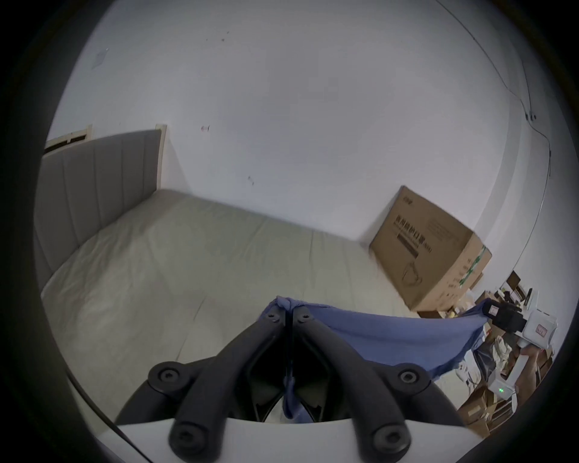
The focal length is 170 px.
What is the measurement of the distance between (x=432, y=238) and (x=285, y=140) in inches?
36.54

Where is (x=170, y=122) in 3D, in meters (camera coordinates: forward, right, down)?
(0.683, -0.680, -0.627)

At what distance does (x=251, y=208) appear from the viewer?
39.65 inches

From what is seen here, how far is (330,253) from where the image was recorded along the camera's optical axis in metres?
0.883

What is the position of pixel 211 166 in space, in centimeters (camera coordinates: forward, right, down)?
(85.7, -44.0, -36.9)

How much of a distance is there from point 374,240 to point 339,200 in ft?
1.424

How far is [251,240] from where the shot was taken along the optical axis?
0.747m

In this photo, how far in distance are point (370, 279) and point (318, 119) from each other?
87.4 cm

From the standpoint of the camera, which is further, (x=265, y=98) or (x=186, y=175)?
(x=186, y=175)

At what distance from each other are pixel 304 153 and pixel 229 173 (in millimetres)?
426

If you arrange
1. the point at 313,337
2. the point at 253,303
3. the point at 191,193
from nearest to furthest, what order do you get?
the point at 313,337
the point at 253,303
the point at 191,193

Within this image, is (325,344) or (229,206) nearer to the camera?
(325,344)

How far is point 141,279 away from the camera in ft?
1.221

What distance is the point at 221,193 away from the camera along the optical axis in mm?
942

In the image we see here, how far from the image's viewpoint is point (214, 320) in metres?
0.386

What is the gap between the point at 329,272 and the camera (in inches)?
29.12

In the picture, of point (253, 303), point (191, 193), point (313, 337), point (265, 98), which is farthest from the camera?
point (191, 193)

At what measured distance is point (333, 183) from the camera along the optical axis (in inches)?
37.69

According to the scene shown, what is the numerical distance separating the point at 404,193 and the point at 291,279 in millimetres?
928

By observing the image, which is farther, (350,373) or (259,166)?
(259,166)

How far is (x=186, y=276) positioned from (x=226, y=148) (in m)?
0.688

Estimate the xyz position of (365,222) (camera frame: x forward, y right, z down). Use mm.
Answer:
(1106, 522, -68)

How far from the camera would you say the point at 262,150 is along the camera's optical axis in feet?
2.747
